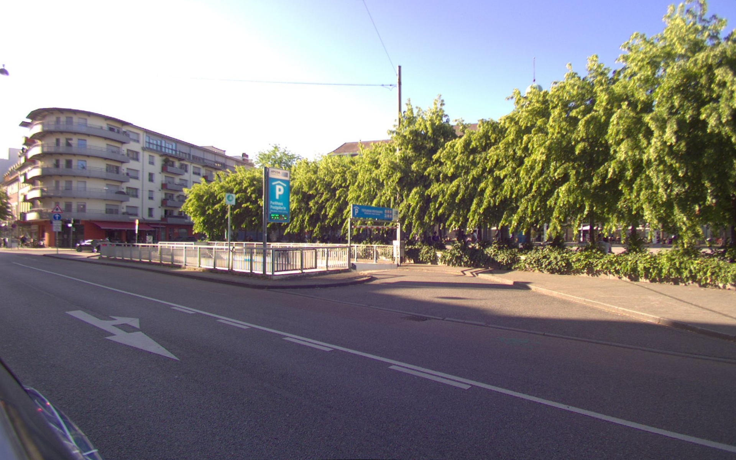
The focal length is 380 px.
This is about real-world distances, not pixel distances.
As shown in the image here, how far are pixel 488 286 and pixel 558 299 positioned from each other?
2604 millimetres

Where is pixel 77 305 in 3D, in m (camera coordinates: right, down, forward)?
(-6.31, 1.66, 8.48)

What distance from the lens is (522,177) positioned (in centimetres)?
1496

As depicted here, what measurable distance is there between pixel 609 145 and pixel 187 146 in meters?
70.4

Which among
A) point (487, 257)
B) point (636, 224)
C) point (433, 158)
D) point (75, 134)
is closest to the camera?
point (636, 224)

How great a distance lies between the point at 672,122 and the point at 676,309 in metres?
5.14

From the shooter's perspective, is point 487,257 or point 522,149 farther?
point 487,257

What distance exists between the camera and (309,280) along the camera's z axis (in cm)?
1345

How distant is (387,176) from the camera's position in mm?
20082

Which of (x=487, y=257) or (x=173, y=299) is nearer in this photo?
(x=173, y=299)

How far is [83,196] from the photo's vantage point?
51.2 meters

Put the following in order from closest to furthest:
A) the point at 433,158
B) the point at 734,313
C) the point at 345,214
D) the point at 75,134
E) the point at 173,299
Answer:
the point at 734,313 < the point at 173,299 < the point at 433,158 < the point at 345,214 < the point at 75,134

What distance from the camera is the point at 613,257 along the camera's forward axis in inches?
504

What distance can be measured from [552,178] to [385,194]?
32.4 feet

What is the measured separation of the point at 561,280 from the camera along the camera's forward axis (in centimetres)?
1269

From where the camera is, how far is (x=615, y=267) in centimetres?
1256

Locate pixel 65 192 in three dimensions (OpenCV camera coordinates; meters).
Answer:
(-38.99, -4.61, 50.21)

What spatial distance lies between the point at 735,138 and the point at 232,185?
3224cm

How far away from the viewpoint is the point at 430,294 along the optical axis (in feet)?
35.1

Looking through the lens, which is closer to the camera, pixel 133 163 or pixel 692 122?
pixel 692 122

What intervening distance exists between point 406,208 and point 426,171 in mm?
2118

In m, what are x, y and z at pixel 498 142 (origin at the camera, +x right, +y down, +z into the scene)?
(5.76, -3.52, 16.11)

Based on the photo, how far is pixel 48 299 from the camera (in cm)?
941
